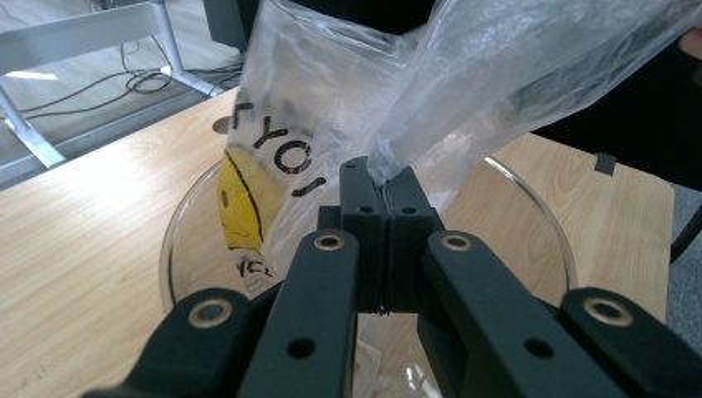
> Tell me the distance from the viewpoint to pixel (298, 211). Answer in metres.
Roughly 0.145 m
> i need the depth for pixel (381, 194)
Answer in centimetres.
Roughly 9.8 cm
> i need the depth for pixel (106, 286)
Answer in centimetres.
Roughly 30.5 cm
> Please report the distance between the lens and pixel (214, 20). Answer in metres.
Roughly 1.894 m
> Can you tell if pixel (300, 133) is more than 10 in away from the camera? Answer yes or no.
No
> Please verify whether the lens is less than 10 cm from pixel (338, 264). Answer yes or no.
Yes
